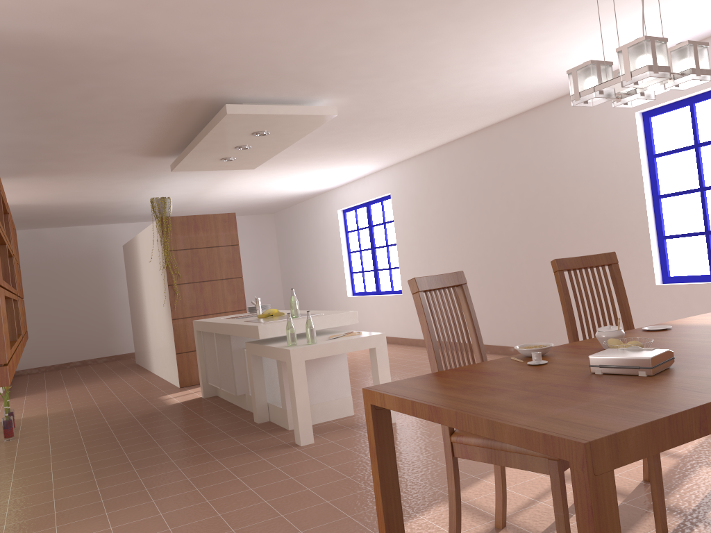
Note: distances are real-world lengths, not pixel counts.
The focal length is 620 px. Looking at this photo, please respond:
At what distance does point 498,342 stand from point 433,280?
4.74 m

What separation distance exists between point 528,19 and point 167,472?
3554 millimetres

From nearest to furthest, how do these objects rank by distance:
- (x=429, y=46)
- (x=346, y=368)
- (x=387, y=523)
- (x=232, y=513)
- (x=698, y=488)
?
(x=387, y=523), (x=698, y=488), (x=232, y=513), (x=429, y=46), (x=346, y=368)

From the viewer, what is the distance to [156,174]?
7154 millimetres

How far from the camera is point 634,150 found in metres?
5.10

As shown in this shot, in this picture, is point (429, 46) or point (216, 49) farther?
point (429, 46)

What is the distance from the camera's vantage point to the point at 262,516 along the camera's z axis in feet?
9.62

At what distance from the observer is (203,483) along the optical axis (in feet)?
11.6

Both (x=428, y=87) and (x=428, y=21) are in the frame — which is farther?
(x=428, y=87)

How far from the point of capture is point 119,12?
300cm

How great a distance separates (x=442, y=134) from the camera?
6.78 metres

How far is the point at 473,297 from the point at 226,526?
4830 mm

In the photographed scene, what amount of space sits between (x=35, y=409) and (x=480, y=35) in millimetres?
6097

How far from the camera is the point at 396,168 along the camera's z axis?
8393mm

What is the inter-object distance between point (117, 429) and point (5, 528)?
6.96 ft

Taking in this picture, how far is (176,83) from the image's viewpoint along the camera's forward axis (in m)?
4.12

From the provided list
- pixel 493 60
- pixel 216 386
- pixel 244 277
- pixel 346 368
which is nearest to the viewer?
pixel 493 60

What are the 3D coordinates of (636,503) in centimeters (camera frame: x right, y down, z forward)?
(118, 100, 259)

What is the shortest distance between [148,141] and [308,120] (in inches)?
64.5

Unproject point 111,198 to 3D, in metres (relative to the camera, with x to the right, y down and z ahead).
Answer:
(-3.34, -0.94, 8.44)

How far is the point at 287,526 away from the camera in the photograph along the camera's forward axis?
2.78m

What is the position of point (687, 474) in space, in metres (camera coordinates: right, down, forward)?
(1.53, 0.96, 2.84)

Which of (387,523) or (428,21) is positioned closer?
(387,523)
